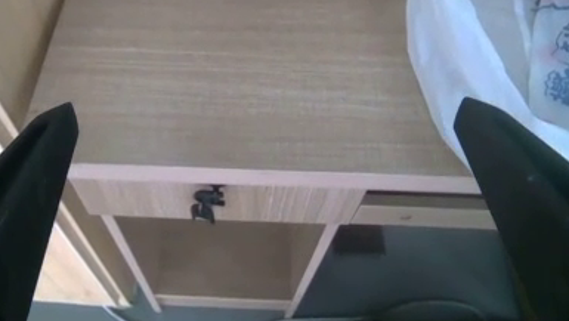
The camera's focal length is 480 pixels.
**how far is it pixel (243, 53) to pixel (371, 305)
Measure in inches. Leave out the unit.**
30.7

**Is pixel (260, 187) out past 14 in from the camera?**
yep

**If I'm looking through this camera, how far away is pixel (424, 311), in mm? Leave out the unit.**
1115

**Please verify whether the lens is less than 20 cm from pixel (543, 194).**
yep

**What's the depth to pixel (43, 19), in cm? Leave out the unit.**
47.1

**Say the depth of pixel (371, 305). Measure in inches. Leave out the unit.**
43.5

